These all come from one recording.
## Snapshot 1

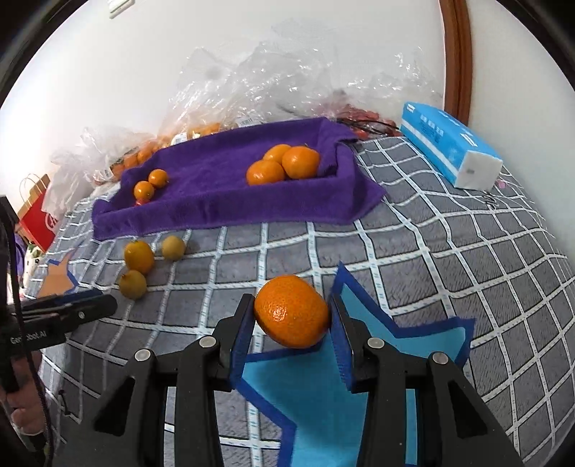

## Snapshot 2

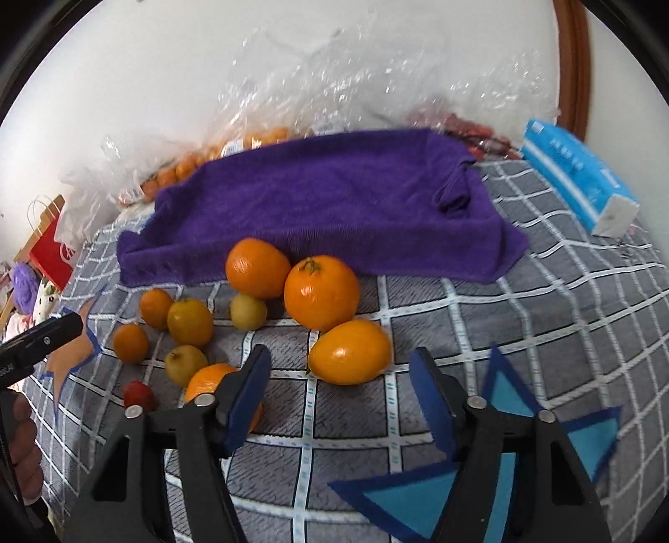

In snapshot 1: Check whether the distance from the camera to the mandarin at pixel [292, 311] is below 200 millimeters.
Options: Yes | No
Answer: Yes
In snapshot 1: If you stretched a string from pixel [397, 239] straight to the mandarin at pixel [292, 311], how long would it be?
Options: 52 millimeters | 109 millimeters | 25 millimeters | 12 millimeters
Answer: 109 millimeters
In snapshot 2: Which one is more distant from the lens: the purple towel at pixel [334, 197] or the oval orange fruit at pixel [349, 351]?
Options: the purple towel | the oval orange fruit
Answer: the purple towel
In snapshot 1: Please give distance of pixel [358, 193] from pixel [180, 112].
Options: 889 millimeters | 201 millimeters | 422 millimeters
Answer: 422 millimeters
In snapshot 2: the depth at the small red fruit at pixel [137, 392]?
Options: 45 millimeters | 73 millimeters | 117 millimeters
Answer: 117 millimeters
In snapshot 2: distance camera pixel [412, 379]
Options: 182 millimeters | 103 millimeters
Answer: 103 millimeters
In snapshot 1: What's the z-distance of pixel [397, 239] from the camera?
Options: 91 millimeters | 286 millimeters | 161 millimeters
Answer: 161 millimeters
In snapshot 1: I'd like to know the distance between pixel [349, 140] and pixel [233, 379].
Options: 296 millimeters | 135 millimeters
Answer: 296 millimeters
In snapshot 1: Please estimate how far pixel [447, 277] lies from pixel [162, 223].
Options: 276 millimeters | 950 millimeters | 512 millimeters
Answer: 276 millimeters
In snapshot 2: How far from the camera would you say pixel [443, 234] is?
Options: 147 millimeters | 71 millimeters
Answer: 147 millimeters
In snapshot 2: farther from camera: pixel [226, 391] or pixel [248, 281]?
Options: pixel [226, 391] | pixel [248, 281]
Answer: pixel [248, 281]
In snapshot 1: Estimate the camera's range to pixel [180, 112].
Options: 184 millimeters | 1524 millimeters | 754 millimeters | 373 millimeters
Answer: 373 millimeters
